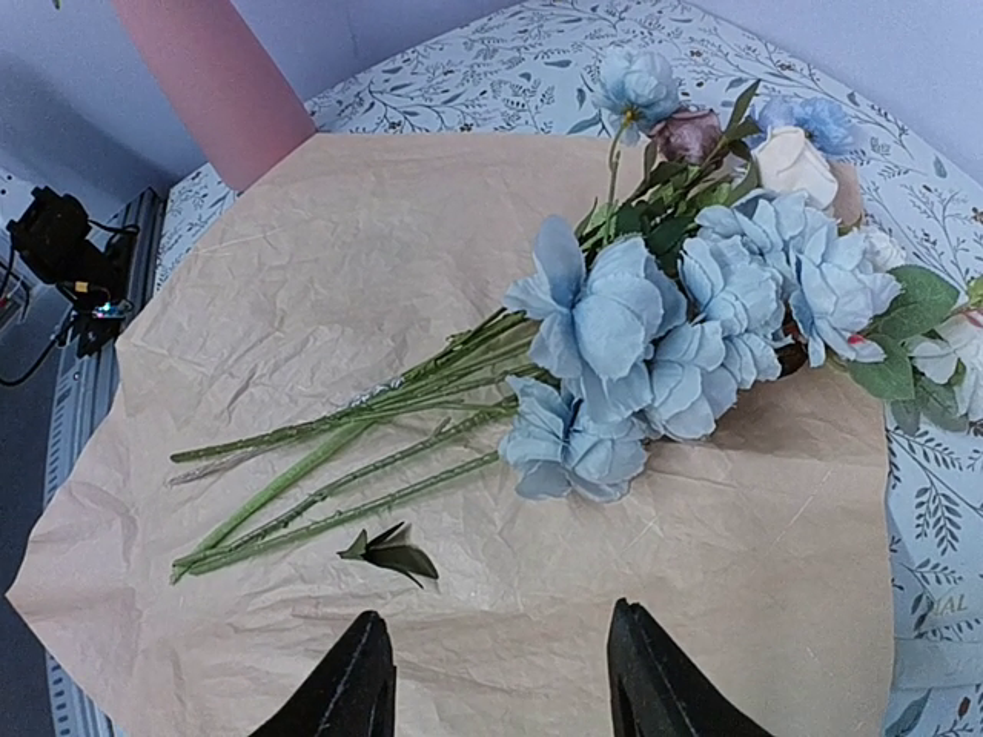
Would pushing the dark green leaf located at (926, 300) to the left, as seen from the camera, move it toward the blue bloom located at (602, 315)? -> Yes.
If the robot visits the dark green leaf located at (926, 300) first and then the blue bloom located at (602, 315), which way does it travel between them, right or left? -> Left.
